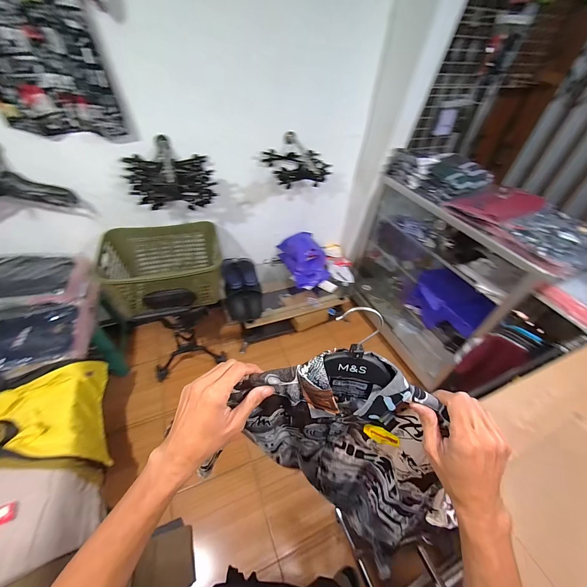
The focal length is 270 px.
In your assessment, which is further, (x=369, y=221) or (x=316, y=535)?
(x=369, y=221)

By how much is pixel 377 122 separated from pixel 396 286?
1.017 meters

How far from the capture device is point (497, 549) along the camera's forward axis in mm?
293

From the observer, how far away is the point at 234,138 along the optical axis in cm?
152.6

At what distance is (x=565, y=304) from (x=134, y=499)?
4.781ft

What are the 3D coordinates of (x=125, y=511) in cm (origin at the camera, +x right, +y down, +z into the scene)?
(-19.1, 24.8, 30.5)

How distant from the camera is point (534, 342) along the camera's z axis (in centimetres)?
111.3

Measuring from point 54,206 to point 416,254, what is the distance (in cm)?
218.6

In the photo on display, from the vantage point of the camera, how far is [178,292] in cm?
131.4

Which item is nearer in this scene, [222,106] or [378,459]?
[378,459]

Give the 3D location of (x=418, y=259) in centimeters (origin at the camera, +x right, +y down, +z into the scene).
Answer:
(92.1, -25.3, 197.5)

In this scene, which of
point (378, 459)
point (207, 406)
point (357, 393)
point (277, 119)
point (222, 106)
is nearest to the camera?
point (207, 406)

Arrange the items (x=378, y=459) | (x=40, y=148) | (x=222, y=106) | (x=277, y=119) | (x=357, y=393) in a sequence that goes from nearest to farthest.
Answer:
1. (x=357, y=393)
2. (x=378, y=459)
3. (x=40, y=148)
4. (x=222, y=106)
5. (x=277, y=119)

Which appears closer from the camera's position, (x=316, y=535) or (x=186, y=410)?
(x=186, y=410)

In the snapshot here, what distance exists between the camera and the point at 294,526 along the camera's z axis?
4.027 ft

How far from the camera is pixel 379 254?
2044mm

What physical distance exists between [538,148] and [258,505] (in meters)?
2.781

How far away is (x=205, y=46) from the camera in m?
1.245

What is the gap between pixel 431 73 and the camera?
1199 mm

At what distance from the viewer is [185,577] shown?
3.524 feet

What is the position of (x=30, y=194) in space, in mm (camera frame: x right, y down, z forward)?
(-1060, -400, 1078)

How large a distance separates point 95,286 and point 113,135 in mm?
731

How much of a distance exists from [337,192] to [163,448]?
1.918 meters
